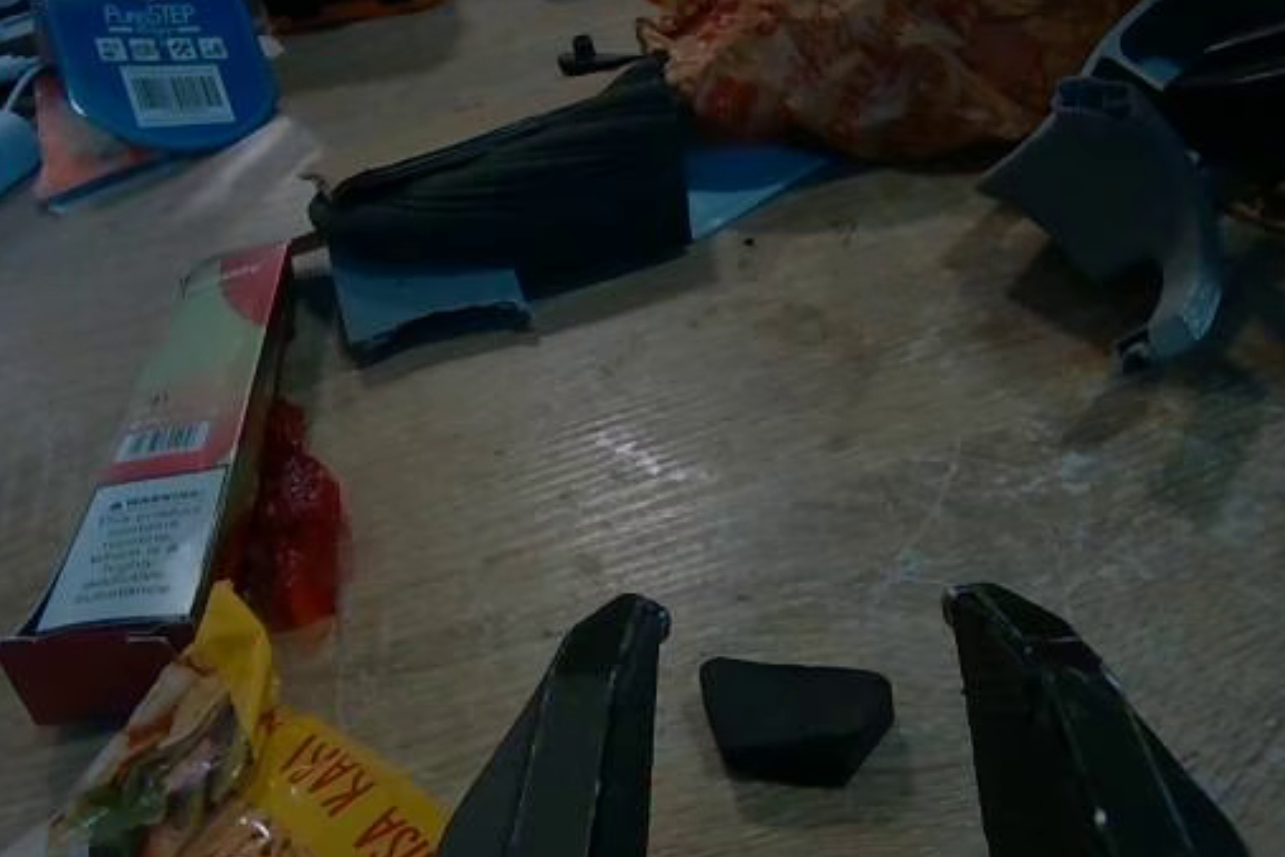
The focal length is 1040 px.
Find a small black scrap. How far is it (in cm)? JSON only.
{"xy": [802, 726], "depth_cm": 17.3}
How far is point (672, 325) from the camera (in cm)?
26.9
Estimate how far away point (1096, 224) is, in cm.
24.2
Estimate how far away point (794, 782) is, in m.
0.177
